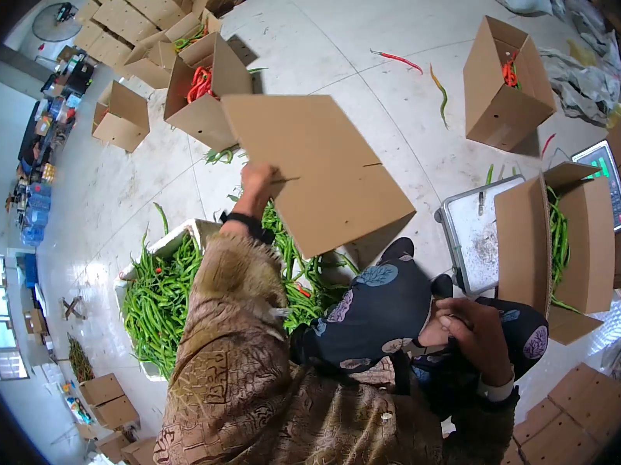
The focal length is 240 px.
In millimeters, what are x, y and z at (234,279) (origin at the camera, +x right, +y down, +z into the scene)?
(-109, 68, 327)

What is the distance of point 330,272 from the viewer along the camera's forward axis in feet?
2.442

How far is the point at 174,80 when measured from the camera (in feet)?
2.048

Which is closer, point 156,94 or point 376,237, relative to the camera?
point 376,237

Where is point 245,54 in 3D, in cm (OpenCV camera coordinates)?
(-34.6, -89.7, 93.6)

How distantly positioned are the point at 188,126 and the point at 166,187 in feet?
1.458

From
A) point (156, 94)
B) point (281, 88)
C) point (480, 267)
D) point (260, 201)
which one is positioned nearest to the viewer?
point (260, 201)

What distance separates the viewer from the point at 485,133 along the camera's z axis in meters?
0.556

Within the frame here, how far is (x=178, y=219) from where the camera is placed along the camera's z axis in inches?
37.34

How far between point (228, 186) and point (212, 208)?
0.109 meters

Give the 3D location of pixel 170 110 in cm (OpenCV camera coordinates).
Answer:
(-47.5, -39.5, 62.0)

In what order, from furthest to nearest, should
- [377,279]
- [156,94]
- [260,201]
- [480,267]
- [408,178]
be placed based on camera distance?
1. [156,94]
2. [408,178]
3. [480,267]
4. [260,201]
5. [377,279]

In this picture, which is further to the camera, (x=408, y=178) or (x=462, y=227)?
(x=408, y=178)

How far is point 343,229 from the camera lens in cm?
51.5

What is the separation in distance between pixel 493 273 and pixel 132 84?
246.9cm

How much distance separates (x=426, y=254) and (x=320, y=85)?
0.736 m

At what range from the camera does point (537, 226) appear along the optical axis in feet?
1.139

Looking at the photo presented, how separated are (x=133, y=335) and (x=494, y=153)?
4.739 ft

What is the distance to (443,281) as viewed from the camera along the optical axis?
2.072ft

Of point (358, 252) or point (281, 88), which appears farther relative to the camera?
point (281, 88)

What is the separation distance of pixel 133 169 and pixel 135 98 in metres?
0.729

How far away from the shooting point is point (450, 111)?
0.675 meters

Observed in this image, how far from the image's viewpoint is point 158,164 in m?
1.025
